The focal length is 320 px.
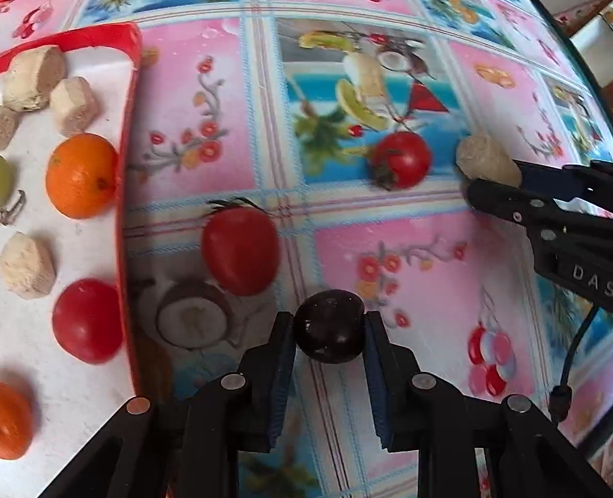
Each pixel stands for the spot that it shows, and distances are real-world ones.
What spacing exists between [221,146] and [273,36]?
3.50 inches

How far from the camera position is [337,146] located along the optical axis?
0.160 m

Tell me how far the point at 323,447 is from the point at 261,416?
75 millimetres

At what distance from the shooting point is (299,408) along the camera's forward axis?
0.418 feet

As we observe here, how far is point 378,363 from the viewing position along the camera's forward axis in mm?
88

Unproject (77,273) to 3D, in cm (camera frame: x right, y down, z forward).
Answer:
(-10.2, 1.2, 11.5)

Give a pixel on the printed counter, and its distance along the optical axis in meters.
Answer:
(240, 70), 0.159 meters

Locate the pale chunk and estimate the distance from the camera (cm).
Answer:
(488,158), 14.8 cm

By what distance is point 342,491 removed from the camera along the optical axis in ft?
0.394

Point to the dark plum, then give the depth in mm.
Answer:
(328,325), 110 mm

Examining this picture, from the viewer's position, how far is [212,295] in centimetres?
13.1

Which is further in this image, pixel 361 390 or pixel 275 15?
pixel 275 15

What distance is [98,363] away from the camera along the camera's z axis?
3.83 inches

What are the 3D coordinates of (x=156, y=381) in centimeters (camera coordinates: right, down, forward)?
(-6.5, 5.7, 11.8)

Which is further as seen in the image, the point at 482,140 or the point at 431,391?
the point at 482,140

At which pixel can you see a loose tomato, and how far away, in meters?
(241, 254), 0.113 meters

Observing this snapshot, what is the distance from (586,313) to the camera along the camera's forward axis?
178 mm

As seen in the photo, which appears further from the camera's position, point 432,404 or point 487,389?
point 487,389

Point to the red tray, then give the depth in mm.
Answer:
[93,248], 120 mm

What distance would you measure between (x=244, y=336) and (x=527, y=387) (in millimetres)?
173

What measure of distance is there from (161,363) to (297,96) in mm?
150

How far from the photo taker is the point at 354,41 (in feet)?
0.596
